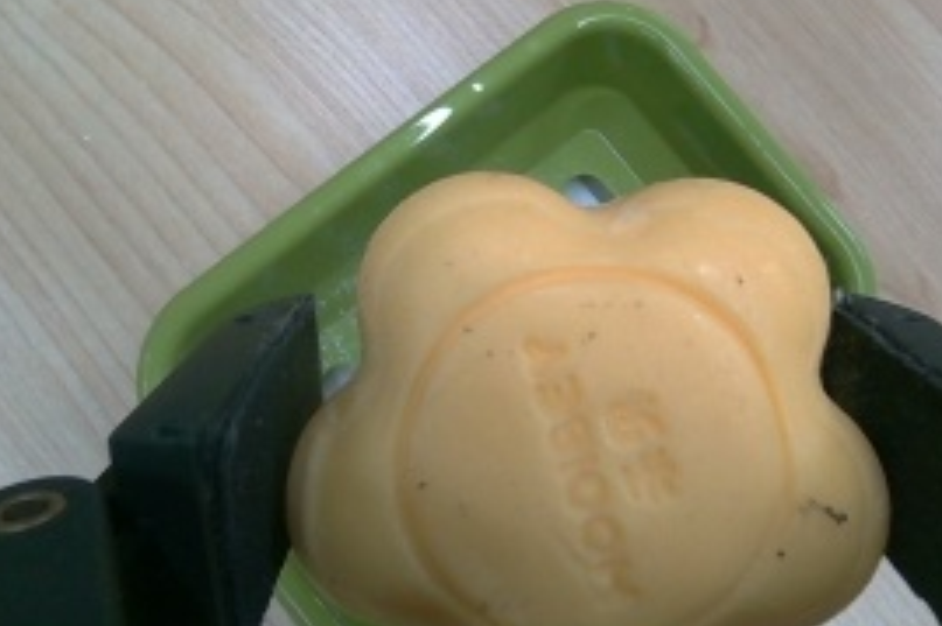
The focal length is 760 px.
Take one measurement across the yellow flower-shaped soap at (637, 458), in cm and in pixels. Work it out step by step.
True size ≈ 5.7 cm
Opposite edges: (300, 453), (874, 463)
Size in the image = √((874 - 300)² + (463 - 453)²) = 574 px
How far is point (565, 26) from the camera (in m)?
0.15
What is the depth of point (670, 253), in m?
0.07
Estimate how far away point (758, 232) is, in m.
0.07
